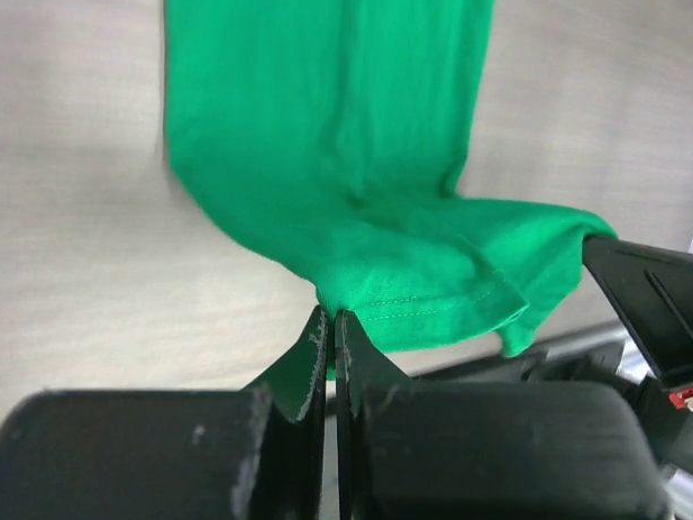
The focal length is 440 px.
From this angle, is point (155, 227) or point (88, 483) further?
point (155, 227)

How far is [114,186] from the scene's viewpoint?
0.698 feet

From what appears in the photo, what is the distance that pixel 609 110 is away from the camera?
41.9cm

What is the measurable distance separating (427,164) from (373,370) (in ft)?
0.796

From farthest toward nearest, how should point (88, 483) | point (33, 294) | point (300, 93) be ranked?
point (300, 93), point (33, 294), point (88, 483)

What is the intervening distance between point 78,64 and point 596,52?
40.3 centimetres

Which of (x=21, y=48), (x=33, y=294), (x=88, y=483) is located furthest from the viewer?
(x=33, y=294)

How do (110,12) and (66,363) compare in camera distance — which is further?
(66,363)

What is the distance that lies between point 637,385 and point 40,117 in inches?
21.38

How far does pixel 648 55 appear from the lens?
0.432 m

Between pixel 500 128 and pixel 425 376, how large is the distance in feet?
0.689

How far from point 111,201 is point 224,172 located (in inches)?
2.23

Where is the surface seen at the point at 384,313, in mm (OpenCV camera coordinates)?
(14, 20, 167)

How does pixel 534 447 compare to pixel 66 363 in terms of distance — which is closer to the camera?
pixel 534 447

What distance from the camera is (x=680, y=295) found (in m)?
0.224

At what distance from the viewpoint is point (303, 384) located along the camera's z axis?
0.276ft

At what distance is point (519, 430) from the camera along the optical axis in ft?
0.105

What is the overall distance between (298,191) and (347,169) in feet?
0.123

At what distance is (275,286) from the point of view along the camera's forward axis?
0.274 meters

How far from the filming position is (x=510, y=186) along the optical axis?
369mm

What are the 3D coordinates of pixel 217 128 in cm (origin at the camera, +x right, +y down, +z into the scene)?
(-6.8, -6.9, 23.0)

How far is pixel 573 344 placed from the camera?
1.577 ft

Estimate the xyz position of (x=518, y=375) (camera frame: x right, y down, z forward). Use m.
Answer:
(0.170, 0.114, 0.434)
